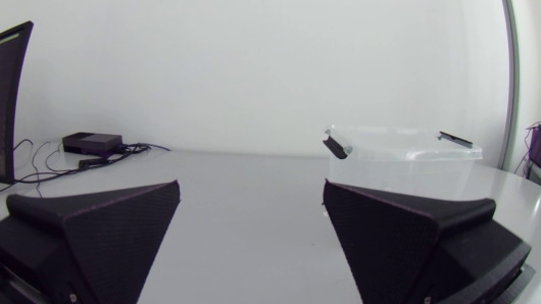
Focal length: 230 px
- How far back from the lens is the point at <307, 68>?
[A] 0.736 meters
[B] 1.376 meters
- A
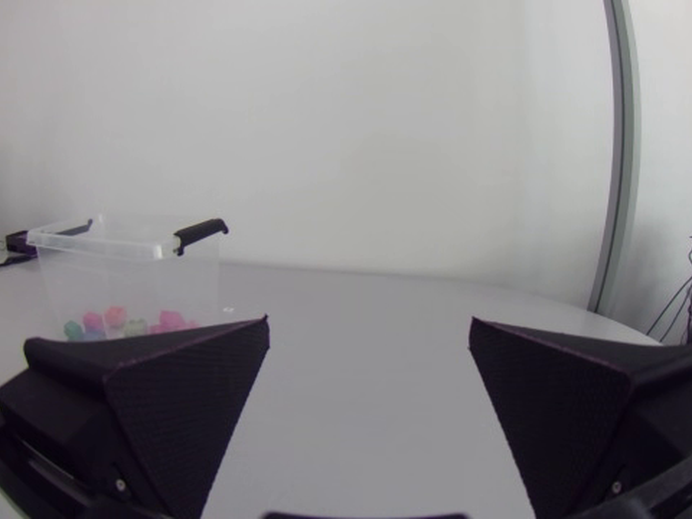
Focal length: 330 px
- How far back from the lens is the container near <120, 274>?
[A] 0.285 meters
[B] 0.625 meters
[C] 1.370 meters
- A
